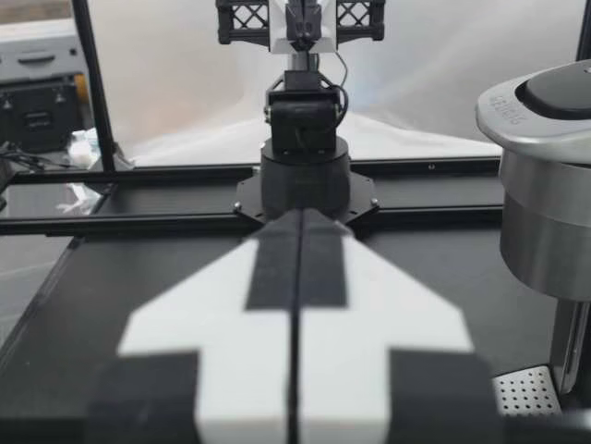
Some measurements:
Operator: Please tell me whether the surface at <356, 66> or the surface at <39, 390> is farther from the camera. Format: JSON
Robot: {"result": "surface at <356, 66>"}
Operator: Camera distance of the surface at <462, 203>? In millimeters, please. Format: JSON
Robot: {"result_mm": 843}
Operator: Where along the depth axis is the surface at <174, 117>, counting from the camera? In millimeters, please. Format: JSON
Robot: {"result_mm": 1008}
